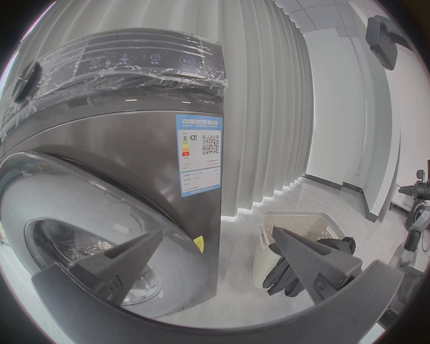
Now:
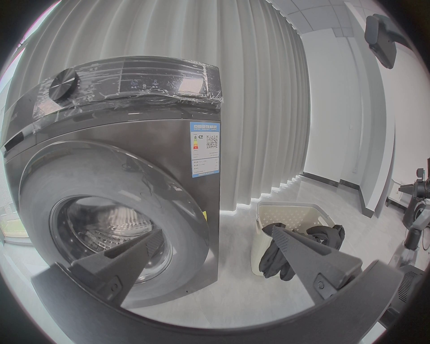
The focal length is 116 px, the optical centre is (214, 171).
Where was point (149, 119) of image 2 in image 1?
[112, 111]
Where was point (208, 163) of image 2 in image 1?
[205, 175]
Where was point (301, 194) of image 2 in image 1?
[304, 197]
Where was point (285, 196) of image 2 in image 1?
[288, 200]
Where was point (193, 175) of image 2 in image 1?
[184, 194]
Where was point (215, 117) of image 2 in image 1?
[215, 108]
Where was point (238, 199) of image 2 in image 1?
[240, 204]
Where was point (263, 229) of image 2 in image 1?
[269, 246]
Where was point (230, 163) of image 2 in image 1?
[231, 166]
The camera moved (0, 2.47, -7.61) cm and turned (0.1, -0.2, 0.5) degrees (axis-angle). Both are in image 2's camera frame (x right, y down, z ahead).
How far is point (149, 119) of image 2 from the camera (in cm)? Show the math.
Same point in image 1: (112, 111)
Lens distortion: too large to triangulate
Depth ≈ 16.4 cm
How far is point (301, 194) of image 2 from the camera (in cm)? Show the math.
Same point in image 1: (304, 197)
Lens distortion: too large to triangulate
Depth ≈ 129.5 cm
